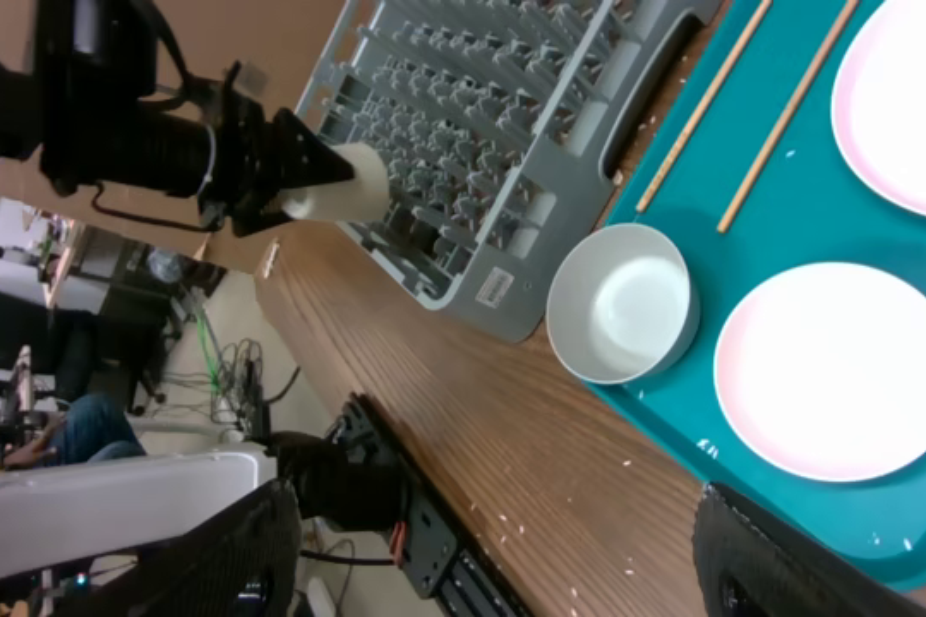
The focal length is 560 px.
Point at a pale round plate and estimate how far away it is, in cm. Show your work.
Pixel: (835, 365)
Endpoints: (837, 263), (837, 480)
Span in the image = 480 − 263 = 217 px
Real span ≈ 12.0 cm
Depth = focal length × real span / span in the image = 560 × 12.0 / 217 = 31.0 cm
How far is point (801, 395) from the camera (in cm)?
33.6
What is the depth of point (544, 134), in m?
0.428
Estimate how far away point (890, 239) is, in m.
0.337
